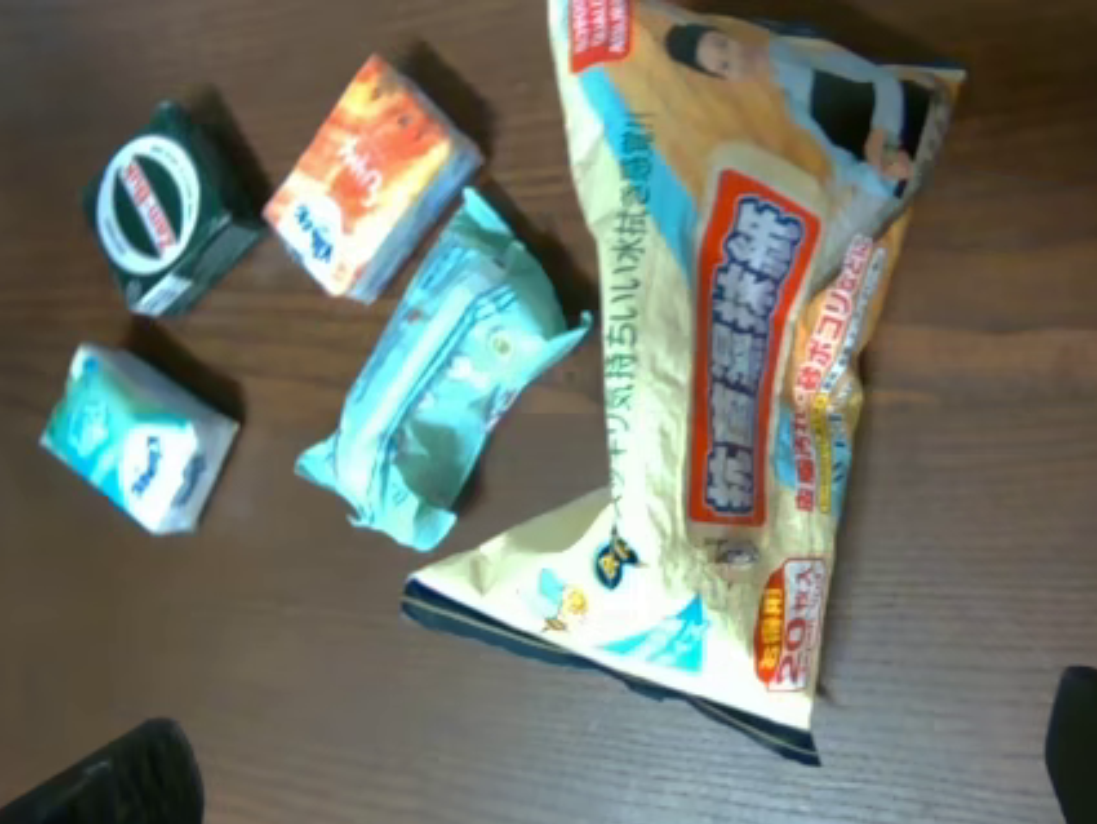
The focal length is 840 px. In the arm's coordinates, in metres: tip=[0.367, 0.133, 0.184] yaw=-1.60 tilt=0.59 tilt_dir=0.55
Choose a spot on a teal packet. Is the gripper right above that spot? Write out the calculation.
Teal packet: pixel (476, 337)
Where the gripper would land: (773, 621)
Offset right in the picture: about -0.100 m
Offset up in the picture: about 0.085 m
Picture right, in the arm's axes = (cos(yaw), sin(yaw)) = (cos(-1.60), sin(-1.60)) = (-0.029, -1.000)
Picture up, in the arm's axes = (-sin(yaw), cos(yaw)) = (1.000, -0.029)
Move = offset right * picture right + offset up * picture up = -0.100 * (-0.029, -1.000) + 0.085 * (1.000, -0.029) = (0.088, 0.098) m
Target = tip + move = (0.367, 0.133) + (0.088, 0.098) = (0.455, 0.231) m
Length of the move = sqrt(0.088^2 + 0.098^2) = 0.132 m
Lined up (within 0.02 m)? 0.132 >= 0.02, so no
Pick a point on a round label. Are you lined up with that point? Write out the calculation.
Round label: pixel (148, 202)
Where the gripper would land: (773, 621)
Offset right in the picture: about -0.256 m
Offset up in the picture: about 0.153 m
Picture right, in the arm's axes = (cos(yaw), sin(yaw)) = (cos(-1.60), sin(-1.60)) = (-0.029, -1.000)
Picture up, in the arm's axes = (-sin(yaw), cos(yaw)) = (1.000, -0.029)
Move = offset right * picture right + offset up * picture up = -0.256 * (-0.029, -1.000) + 0.153 * (1.000, -0.029) = (0.160, 0.252) m
Target = tip + move = (0.367, 0.133) + (0.160, 0.252) = (0.527, 0.385) m
Length of the move = sqrt(0.160^2 + 0.252^2) = 0.299 m
Lined up (within 0.02 m)? 0.299 >= 0.02, so no
